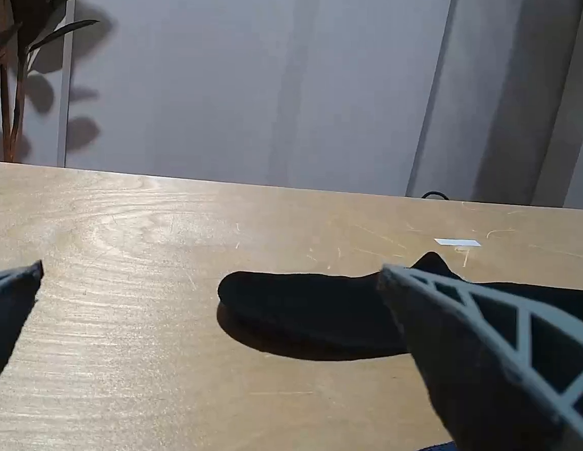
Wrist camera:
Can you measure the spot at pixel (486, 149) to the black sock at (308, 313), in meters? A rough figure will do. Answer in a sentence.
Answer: The vector from the spot at pixel (486, 149) to the black sock at (308, 313) has a length of 2.2m.
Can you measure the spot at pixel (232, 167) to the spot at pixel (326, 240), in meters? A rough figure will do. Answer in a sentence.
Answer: The vector from the spot at pixel (232, 167) to the spot at pixel (326, 240) has a length of 1.6m.
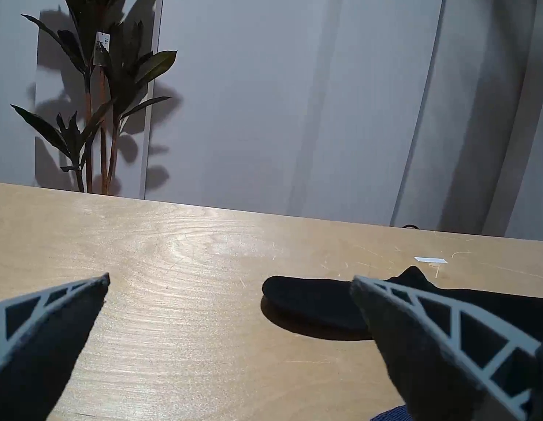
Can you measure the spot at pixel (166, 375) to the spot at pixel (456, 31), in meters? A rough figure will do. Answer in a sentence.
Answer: The vector from the spot at pixel (166, 375) to the spot at pixel (456, 31) has a length of 2.2m.
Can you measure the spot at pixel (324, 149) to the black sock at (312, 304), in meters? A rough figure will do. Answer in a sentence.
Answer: The vector from the spot at pixel (324, 149) to the black sock at (312, 304) has a length of 1.5m.
